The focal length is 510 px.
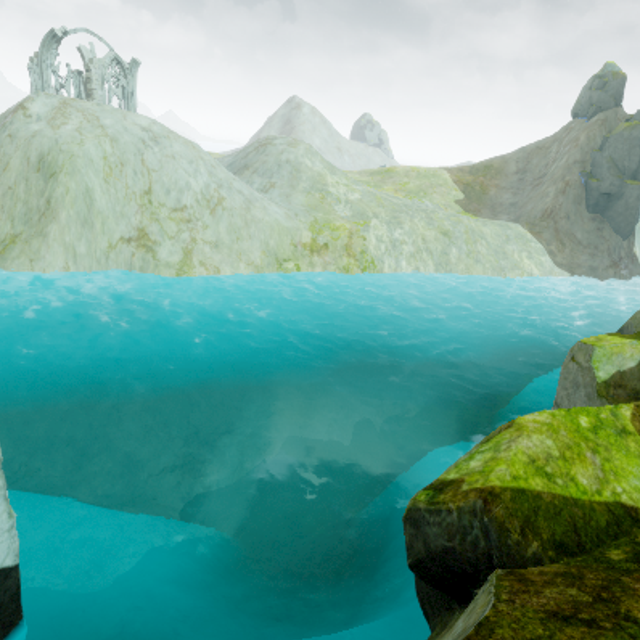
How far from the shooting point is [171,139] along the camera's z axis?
111 ft

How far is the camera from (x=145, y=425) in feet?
82.6

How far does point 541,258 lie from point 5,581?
1690 inches

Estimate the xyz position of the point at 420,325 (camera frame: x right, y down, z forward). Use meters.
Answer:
(6.91, 0.39, 34.01)

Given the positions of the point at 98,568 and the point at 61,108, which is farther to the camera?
the point at 61,108

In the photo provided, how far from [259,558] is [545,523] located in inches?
496

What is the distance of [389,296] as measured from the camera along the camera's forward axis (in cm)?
3587

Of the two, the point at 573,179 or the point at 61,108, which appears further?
the point at 573,179

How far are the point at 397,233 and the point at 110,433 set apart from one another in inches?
940

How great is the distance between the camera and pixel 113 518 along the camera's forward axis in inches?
597

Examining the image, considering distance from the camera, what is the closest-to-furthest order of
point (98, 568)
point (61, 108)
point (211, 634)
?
point (211, 634), point (98, 568), point (61, 108)

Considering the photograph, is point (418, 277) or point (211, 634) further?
point (418, 277)

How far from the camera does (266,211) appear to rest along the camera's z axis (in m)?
35.2

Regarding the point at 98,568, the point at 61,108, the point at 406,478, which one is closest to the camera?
the point at 98,568

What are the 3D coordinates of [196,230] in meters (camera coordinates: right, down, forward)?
(-7.23, -5.40, 32.87)

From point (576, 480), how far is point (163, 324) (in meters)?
25.7

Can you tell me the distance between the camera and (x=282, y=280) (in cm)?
3355

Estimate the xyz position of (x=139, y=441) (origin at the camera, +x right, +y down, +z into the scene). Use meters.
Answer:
(-8.05, 5.57, 24.64)

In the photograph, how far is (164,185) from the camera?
32.6 metres

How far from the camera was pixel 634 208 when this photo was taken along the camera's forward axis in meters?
44.1

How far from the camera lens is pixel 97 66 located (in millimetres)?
54075

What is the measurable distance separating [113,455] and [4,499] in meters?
16.7

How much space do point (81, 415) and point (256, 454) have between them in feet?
26.5
